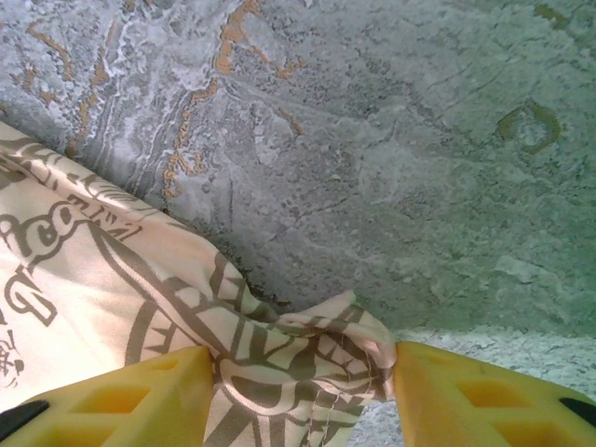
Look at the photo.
how far is the inside-out t-shirt at x=113, y=298 from the spot at pixel x=388, y=267 in real life
A) 4.1 centimetres B) 7.3 centimetres C) 13.1 centimetres
B
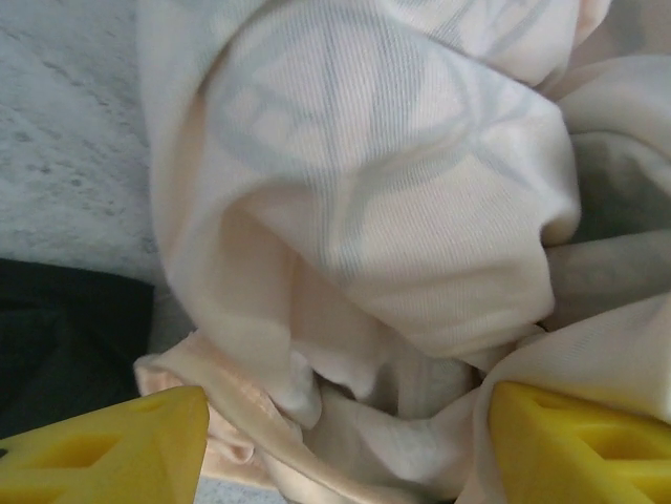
how far is the plain black garment at x=63, y=347 from the spot at pixel x=232, y=143 in real life
A) 8.3 centimetres B) 1.8 centimetres C) 17.7 centimetres D) 3.9 centimetres
A
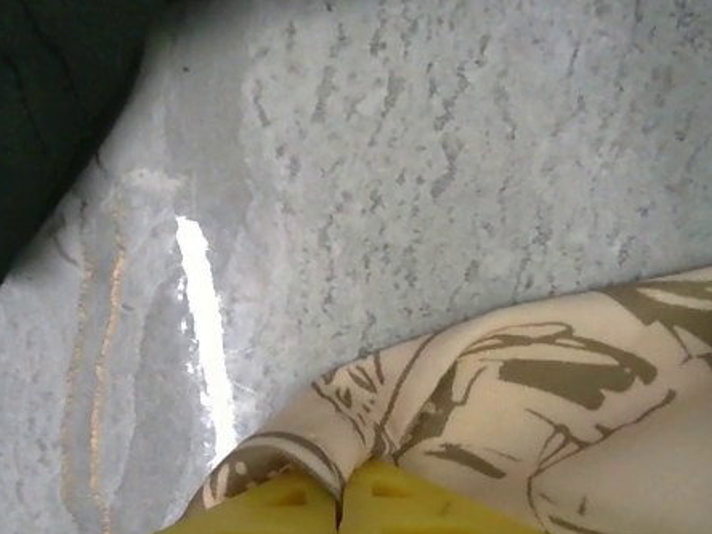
how far is the spot at pixel x=584, y=271 from the cloth at x=586, y=401 in real life
I need it in cm.
1.8 centimetres
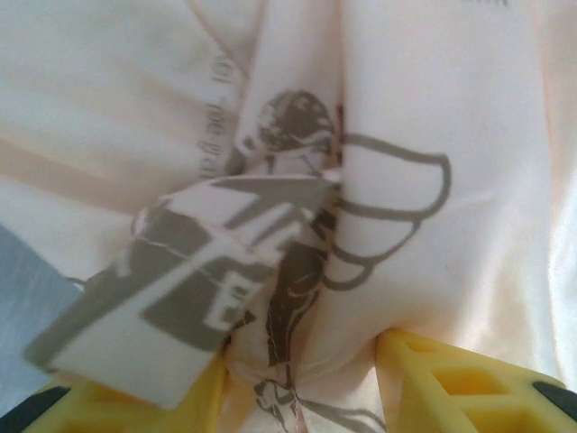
how far is the cloth at x=306, y=299 from the spot at pixel x=385, y=276 in real life
I need it in cm.
1.9 centimetres
